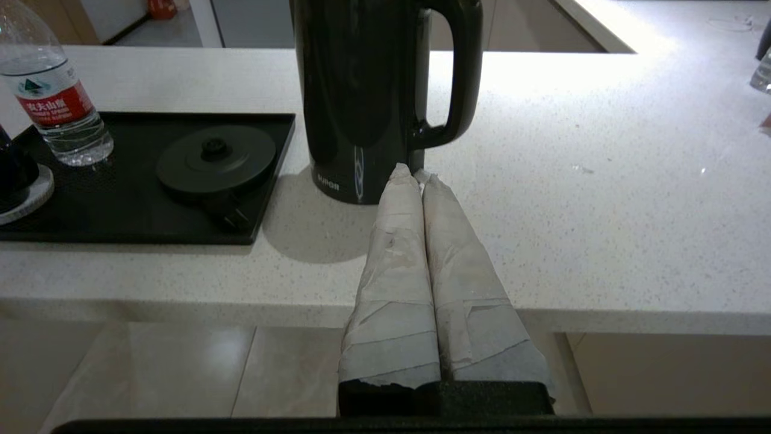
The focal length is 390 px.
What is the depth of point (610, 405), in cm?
95.8
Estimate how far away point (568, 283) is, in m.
0.360
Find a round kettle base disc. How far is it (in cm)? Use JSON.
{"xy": [41, 188], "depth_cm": 42.8}
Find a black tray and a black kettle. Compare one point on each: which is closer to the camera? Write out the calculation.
Black tray: at (111, 205), depth ≈ 42.6 cm
Black kettle: at (359, 37), depth ≈ 31.5 cm
Compare the depths: 31.5 < 42.6
Closer: black kettle
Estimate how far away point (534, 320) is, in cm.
34.8
